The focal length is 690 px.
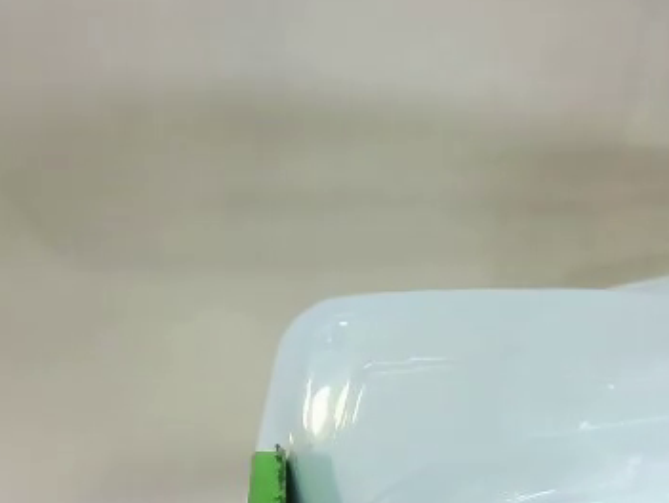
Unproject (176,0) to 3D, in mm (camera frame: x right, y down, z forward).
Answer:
(-63, -105, 270)

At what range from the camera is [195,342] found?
34.2 centimetres

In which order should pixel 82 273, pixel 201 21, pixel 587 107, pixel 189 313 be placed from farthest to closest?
1. pixel 587 107
2. pixel 189 313
3. pixel 82 273
4. pixel 201 21

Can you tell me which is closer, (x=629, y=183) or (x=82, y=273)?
(x=82, y=273)

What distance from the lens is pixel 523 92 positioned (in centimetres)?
35.3

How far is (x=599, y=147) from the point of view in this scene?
39.0 centimetres

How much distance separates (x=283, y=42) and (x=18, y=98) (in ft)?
0.379

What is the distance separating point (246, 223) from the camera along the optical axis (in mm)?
326

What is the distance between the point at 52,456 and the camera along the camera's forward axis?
1.110 feet

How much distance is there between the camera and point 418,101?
1.093ft

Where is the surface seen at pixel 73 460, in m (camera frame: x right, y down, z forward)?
(-0.141, 0.112, 0.344)

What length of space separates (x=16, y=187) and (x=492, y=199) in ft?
0.802

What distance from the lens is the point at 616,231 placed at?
0.426 m

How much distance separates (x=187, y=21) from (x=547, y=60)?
0.189m

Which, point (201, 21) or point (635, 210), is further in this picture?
point (635, 210)

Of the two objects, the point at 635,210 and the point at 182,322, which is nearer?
the point at 182,322

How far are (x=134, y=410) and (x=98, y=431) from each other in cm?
2.3

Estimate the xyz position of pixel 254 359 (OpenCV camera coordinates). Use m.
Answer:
(-0.042, 0.057, 0.361)

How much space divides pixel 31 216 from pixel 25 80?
6.1 cm

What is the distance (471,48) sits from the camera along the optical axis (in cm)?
33.1

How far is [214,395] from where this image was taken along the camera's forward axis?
0.360 metres

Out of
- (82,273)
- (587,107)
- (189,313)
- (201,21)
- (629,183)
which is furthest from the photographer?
(629,183)

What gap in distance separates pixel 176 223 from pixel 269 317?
0.074m
